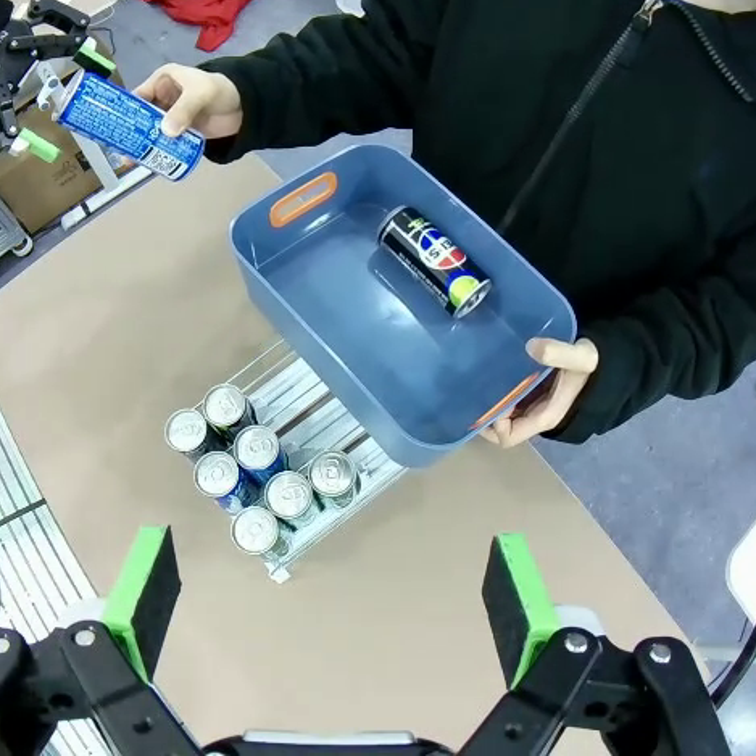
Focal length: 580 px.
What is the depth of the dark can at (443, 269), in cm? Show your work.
Real size: about 11.8 cm
Edges: (389, 217), (478, 303)
Apparent size = sqrt((478 - 389)^2 + (303 - 217)^2) = 124 px
Distance from the camera = focal length * real size / apparent size = 580 * 11.8 / 124 = 55.2 cm
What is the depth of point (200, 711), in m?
0.67
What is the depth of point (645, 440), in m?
1.63
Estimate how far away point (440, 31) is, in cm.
55.0
